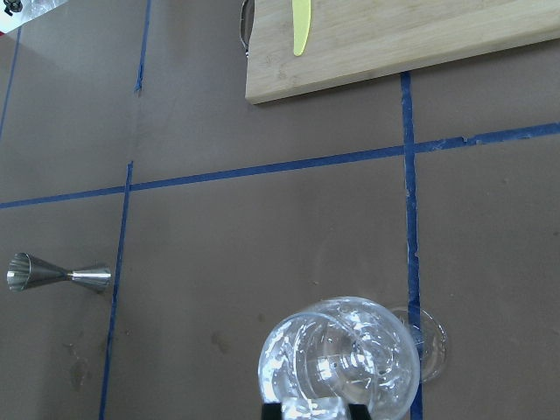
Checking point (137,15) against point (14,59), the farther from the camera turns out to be point (14,59).
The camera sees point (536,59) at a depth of 35.6 centimetres.
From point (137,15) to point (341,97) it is 42.0 centimetres.
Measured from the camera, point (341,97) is 44.6 centimetres away.
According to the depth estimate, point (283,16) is 48.8 centimetres from the camera.
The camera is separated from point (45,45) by 79.6 centimetres.
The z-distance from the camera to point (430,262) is 36.7 centimetres.
